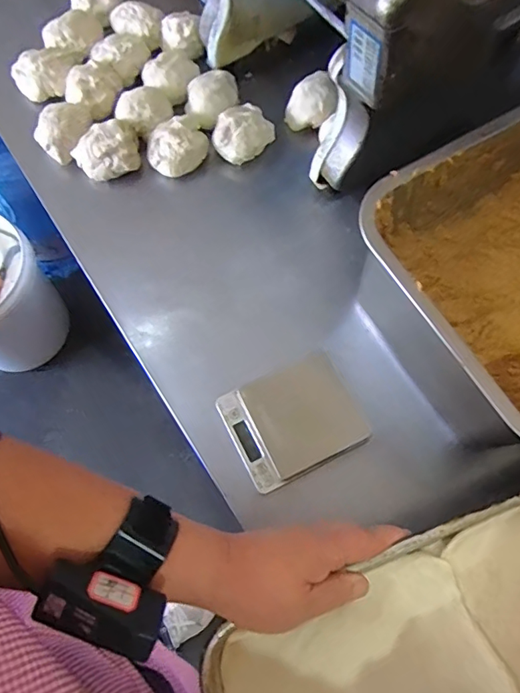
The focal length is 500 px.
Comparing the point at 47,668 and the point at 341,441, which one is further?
the point at 341,441

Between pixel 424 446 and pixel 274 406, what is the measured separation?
0.155 metres

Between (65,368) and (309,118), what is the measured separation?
991 millimetres

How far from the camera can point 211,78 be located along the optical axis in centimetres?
61.7

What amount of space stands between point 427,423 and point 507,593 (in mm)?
173

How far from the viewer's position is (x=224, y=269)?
22.77 inches

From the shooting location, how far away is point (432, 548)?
15.15 inches

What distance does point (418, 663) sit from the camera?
0.360 meters

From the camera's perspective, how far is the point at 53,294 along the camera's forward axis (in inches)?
50.76

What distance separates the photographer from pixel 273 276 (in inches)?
22.84

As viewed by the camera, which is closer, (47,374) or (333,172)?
(333,172)

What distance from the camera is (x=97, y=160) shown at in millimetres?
583

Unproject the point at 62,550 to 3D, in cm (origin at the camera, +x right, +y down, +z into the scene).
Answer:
(-11.8, 12.1, 29.5)

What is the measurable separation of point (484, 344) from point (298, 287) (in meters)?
0.206

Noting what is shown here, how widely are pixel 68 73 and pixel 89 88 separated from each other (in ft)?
0.167

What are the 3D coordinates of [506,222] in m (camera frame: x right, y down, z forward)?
(0.269, -0.135, 0.553)

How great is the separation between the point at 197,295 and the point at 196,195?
127 mm

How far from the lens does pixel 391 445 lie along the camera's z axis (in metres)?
0.505

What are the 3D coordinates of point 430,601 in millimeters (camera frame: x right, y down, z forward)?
(125, 186, 369)

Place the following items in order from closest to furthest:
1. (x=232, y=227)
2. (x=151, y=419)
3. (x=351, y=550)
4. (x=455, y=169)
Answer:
(x=351, y=550)
(x=455, y=169)
(x=232, y=227)
(x=151, y=419)

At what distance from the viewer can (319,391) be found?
19.32 inches

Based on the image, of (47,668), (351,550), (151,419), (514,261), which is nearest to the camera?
(47,668)

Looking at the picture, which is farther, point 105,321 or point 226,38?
point 105,321
